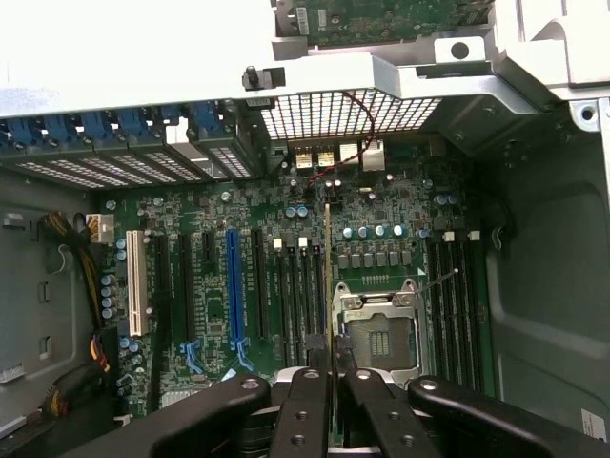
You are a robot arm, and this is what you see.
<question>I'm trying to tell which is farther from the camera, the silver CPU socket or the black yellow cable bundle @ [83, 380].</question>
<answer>silver CPU socket</answer>
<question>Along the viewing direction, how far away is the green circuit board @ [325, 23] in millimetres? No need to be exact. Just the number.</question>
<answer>294</answer>
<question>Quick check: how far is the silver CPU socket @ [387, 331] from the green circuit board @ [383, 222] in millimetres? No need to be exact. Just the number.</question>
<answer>90</answer>
